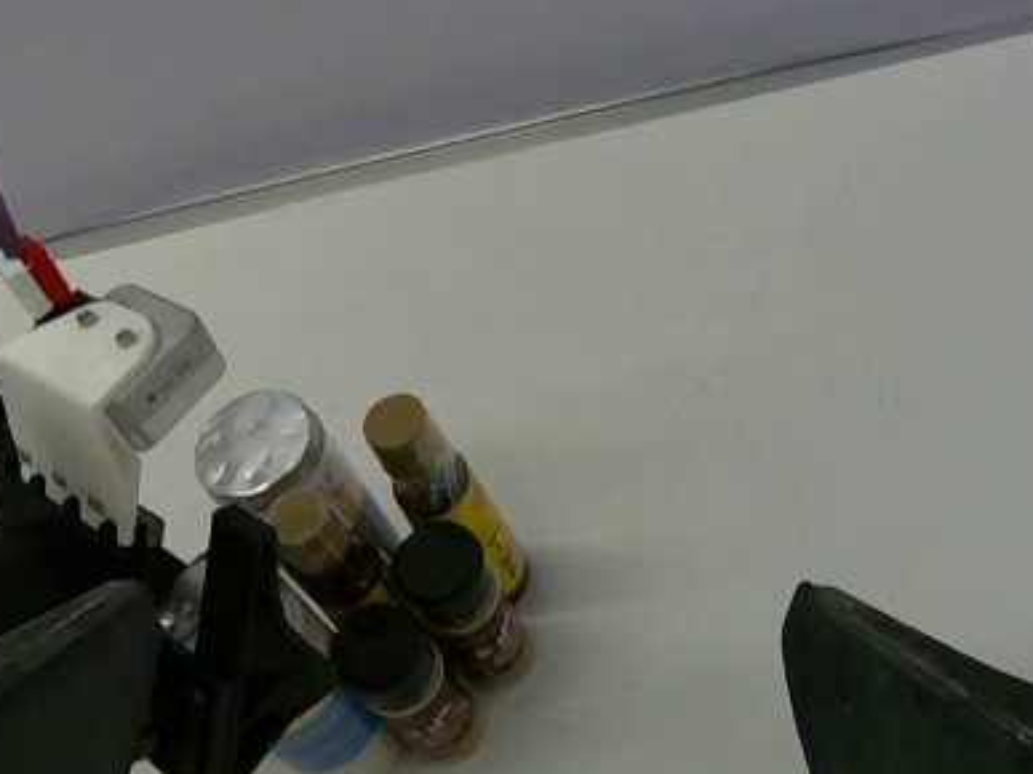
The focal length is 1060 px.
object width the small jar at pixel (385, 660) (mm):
35
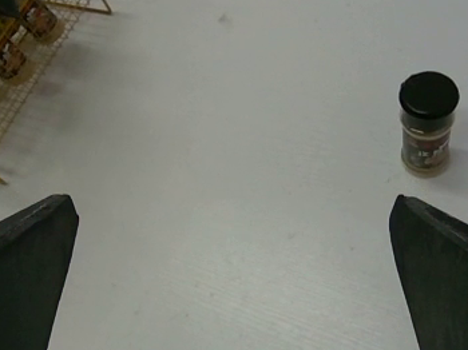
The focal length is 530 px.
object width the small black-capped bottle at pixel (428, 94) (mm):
35
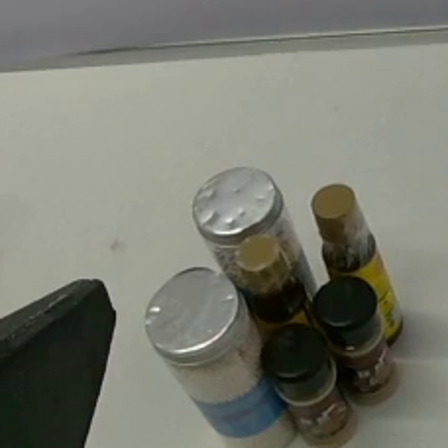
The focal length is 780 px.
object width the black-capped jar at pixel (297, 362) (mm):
35
